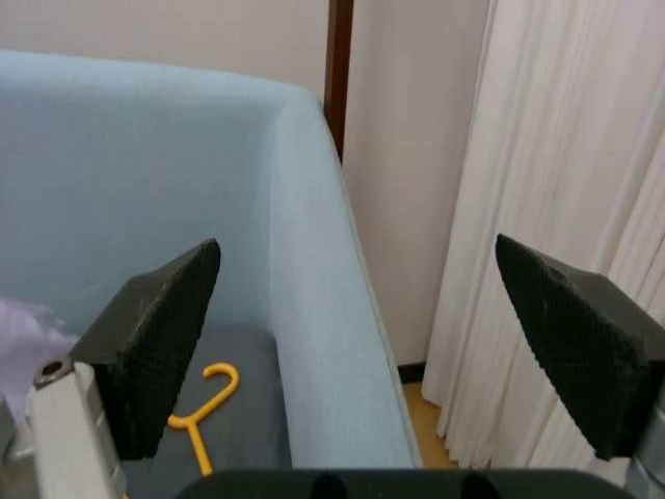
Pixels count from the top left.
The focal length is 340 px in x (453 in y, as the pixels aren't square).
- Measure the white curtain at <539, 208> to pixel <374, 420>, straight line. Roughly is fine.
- About 58 cm apart.
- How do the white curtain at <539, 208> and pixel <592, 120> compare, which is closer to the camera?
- Looks like pixel <592, 120>.
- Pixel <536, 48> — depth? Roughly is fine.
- Maybe 68 cm.
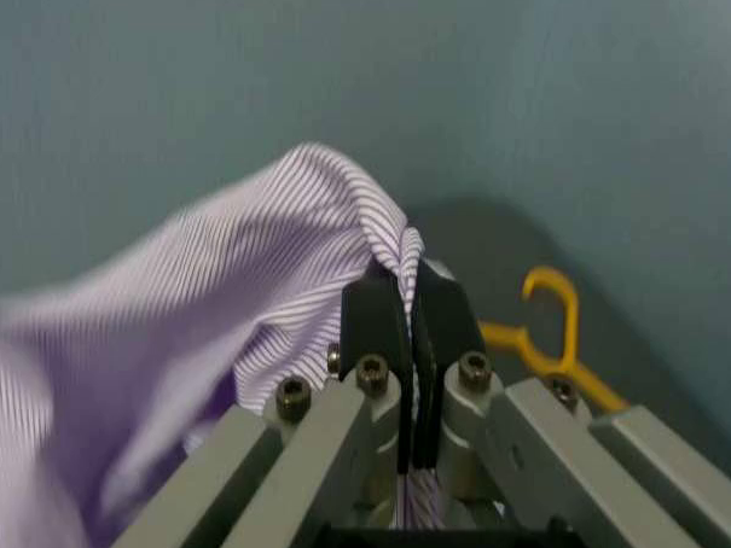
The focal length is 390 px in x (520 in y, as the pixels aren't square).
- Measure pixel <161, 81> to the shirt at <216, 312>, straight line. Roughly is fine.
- About 29 cm apart.
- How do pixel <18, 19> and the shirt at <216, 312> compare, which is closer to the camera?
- Looks like the shirt at <216, 312>.
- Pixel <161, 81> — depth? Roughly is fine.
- Maybe 36 cm.
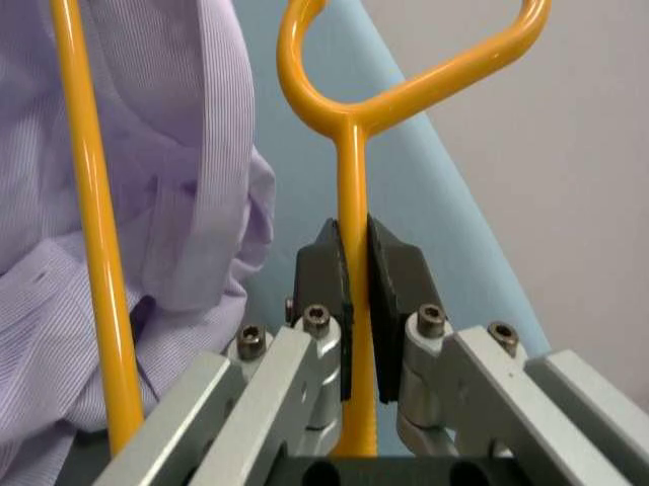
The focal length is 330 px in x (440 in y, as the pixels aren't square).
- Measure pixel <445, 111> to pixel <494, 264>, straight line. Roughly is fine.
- About 26 cm apart.
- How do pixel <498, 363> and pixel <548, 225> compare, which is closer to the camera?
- Looks like pixel <498, 363>.
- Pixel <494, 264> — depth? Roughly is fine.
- Maybe 49 cm.
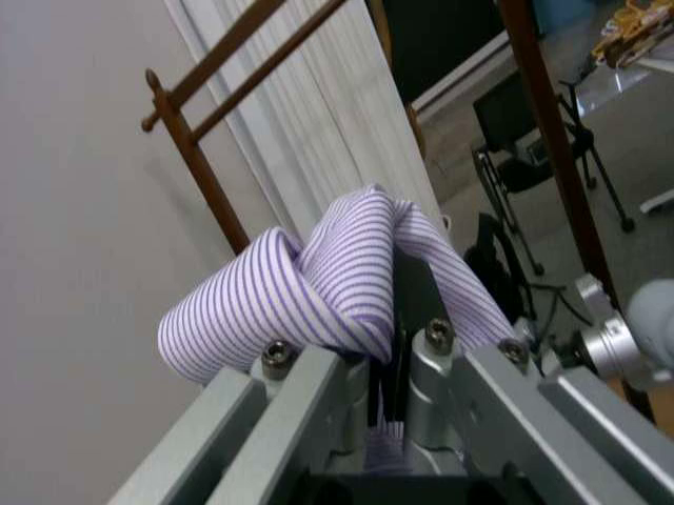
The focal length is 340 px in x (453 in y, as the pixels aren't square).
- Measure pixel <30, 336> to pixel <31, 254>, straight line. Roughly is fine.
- About 12 cm apart.
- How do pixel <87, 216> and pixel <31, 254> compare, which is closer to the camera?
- Looks like pixel <31, 254>.
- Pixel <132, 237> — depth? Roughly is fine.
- Maybe 80 cm.
